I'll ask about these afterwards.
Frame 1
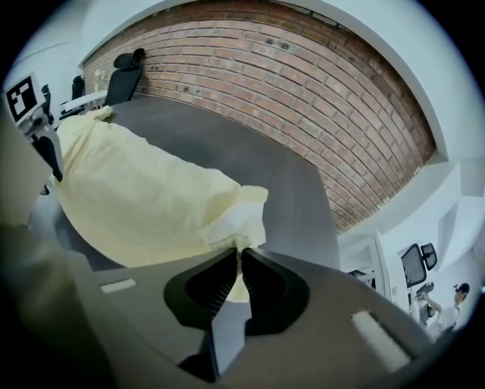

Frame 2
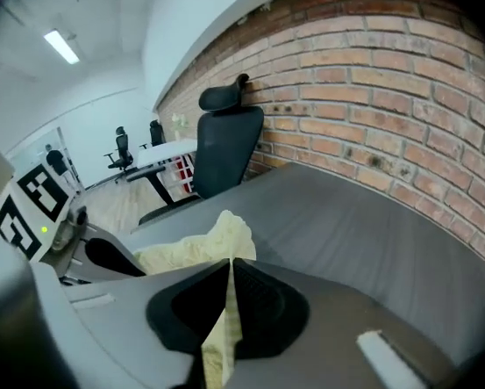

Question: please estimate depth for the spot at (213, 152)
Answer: The depth is 684 mm.

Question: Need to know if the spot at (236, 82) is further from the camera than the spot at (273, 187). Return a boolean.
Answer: true

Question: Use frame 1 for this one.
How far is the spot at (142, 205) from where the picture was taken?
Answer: Depth: 146 mm.

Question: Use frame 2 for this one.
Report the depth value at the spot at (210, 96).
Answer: 597 mm, roughly.

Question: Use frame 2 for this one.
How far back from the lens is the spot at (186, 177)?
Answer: That's 1045 mm.

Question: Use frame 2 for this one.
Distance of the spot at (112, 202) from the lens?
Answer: It's about 1716 mm away.

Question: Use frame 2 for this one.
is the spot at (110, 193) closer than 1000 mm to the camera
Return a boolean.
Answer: false

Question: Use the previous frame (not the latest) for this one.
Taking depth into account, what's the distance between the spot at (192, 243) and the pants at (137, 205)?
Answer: Looks like 108 mm.

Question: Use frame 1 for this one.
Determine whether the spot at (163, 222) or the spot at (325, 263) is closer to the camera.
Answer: The closer one is the spot at (163, 222).

